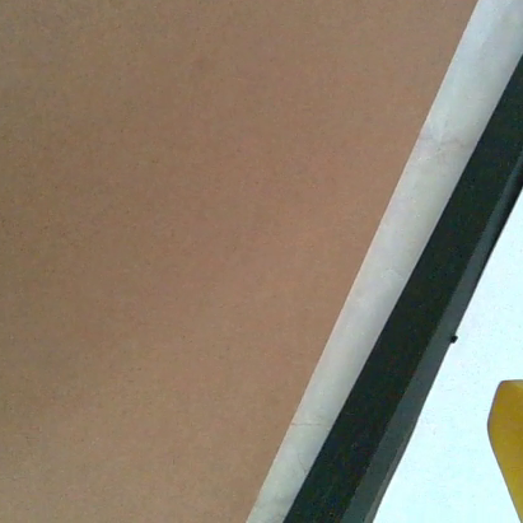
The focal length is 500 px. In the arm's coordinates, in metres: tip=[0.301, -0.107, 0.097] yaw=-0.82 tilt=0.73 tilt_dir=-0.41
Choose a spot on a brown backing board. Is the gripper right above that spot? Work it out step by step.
Brown backing board: at (129, 131)
Going straight down, the gripper lands at: (77, 300)
Error right in the image ~ 0.019 m
Error up in the image ~ 0.050 m
Image right, in the arm's axes = (cos(yaw), sin(yaw)) = (cos(-0.82), sin(-0.82)) = (0.682, -0.731)
Image up, in the arm's axes = (-sin(yaw), cos(yaw)) = (0.731, 0.682)
Move = error right * image right + error up * image up = 0.019 * (0.682, -0.731) + 0.050 * (0.731, 0.682) = (0.050, 0.020) m
Target = tip + move = (0.301, -0.107) + (0.050, 0.020) = (0.351, -0.087) m
Length of the move = sqrt(0.050**2 + 0.020**2) = 0.054 m
Lined up (within 0.02 m)? 0.054 >= 0.02, so no
